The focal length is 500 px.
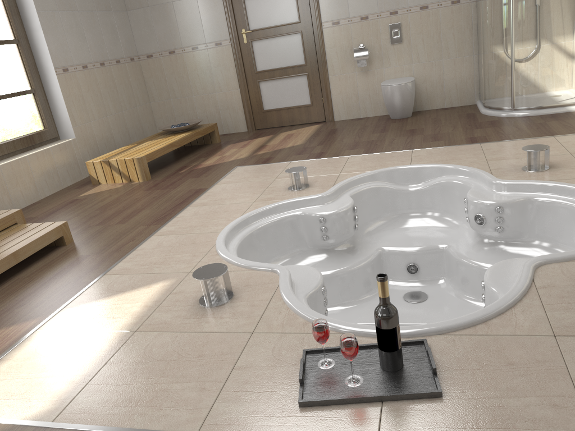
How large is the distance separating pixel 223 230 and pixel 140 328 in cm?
95

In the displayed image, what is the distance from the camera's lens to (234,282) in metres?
2.25

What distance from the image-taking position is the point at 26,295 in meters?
2.49

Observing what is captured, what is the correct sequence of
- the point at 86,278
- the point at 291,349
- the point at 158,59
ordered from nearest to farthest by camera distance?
the point at 291,349 → the point at 86,278 → the point at 158,59

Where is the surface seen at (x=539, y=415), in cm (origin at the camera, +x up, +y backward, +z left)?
(-50, -126, -64)

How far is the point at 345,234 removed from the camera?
3118 mm

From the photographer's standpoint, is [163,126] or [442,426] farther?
[163,126]

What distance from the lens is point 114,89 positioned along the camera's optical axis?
555cm

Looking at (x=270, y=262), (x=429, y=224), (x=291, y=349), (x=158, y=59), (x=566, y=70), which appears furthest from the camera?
(x=158, y=59)

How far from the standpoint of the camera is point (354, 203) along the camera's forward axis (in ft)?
10.4

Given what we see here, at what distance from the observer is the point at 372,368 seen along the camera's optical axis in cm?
151

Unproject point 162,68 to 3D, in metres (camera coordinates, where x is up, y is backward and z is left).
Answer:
(1.77, -6.01, 1.51)

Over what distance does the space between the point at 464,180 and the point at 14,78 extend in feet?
12.9

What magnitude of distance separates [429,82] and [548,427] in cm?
460

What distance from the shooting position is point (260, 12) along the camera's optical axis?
5.51m

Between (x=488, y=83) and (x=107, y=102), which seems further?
(x=107, y=102)

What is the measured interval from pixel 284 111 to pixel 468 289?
350 cm

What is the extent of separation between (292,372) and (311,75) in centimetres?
454

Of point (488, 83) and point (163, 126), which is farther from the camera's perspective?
point (163, 126)

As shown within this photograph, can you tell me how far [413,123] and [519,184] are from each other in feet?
7.25

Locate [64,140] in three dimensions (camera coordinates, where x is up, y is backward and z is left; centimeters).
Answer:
(73, -484, 217)

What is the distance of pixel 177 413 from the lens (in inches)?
58.5

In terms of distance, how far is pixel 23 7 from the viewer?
4526 mm
